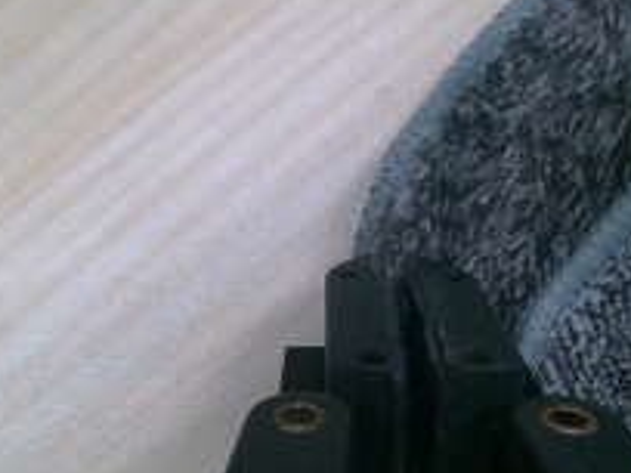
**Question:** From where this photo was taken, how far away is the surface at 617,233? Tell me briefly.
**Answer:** Looks like 10.7cm.

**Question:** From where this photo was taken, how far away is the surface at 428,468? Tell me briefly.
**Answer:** Looks like 8.0cm.

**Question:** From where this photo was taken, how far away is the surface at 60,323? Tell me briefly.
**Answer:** Looks like 11.8cm.

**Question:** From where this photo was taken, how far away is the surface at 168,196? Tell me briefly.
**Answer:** Looks like 12.8cm.

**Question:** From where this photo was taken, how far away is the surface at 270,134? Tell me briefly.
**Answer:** Looks like 13.3cm.

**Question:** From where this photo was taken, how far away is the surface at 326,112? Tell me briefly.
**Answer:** Looks like 13.5cm.

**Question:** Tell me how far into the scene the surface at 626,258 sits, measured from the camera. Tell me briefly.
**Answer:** Maybe 10.5cm.

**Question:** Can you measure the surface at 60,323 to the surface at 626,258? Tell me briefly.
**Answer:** Close to 9.6cm.

